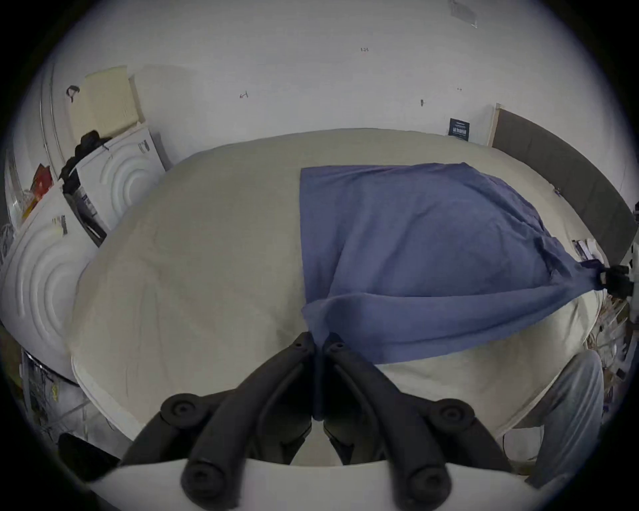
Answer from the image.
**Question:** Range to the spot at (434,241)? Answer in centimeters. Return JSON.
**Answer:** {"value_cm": 24.8}

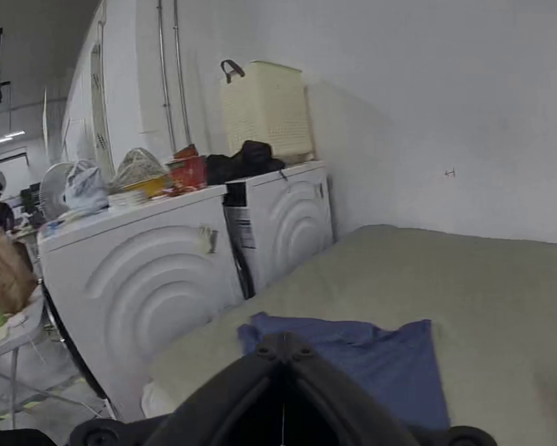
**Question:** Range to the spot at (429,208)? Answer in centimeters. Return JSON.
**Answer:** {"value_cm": 112.3}

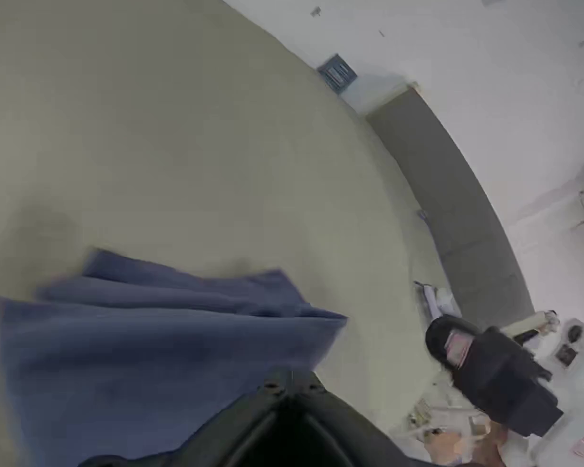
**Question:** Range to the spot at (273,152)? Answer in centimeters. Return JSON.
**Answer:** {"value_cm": 36.9}

